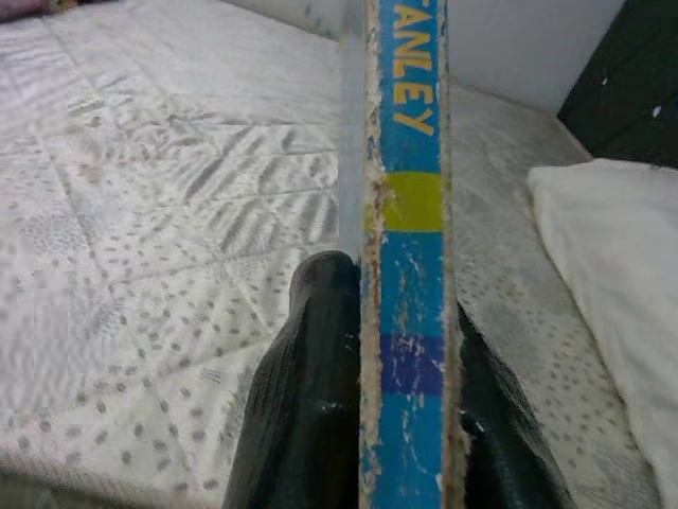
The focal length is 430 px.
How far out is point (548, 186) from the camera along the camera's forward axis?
2.291ft

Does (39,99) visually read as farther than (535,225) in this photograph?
No

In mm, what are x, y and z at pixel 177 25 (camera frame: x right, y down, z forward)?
(-377, -517, 974)

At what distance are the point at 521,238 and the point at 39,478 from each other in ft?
2.06

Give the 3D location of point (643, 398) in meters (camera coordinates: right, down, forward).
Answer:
(0.272, 0.131, 0.390)

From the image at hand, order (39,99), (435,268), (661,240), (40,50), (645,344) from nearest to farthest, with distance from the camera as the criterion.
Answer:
(435,268)
(645,344)
(661,240)
(39,99)
(40,50)

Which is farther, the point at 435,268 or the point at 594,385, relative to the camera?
the point at 594,385

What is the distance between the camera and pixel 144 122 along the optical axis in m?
0.59

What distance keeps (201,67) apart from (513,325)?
0.71m

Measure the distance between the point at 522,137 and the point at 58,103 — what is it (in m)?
1.00

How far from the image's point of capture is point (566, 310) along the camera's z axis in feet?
1.78

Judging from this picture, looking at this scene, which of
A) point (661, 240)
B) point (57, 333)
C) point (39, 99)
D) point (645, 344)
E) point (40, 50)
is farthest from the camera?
point (40, 50)

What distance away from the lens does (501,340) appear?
454mm

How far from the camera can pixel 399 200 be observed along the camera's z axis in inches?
2.41

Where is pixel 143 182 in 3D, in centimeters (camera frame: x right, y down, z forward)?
(-22.4, -7.9, 48.1)

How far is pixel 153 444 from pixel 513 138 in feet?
3.45

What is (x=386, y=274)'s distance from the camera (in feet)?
0.20

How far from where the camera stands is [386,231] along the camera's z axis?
61mm

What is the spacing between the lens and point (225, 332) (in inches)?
13.88

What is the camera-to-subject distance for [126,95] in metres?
0.64

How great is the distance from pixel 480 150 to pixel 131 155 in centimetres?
69.1

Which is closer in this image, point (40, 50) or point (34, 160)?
point (34, 160)

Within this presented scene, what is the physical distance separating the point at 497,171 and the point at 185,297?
688mm
